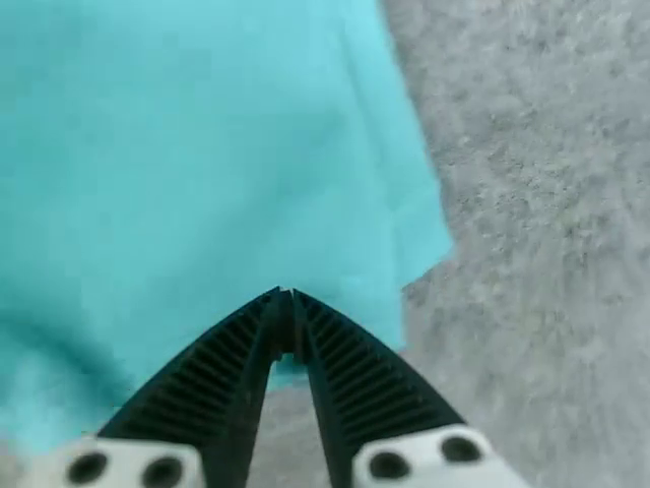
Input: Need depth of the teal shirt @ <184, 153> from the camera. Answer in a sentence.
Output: The distance between the lens and the teal shirt @ <184, 153> is 14.8 cm.
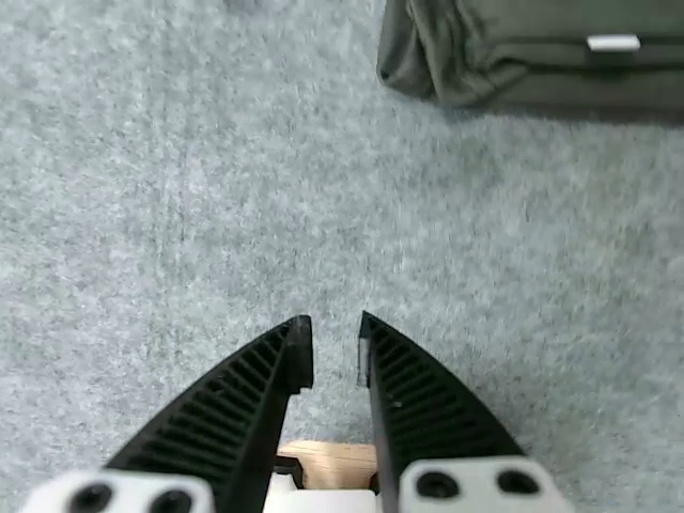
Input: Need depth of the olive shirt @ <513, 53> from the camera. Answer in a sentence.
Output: The distance between the lens and the olive shirt @ <513, 53> is 17.8 cm.
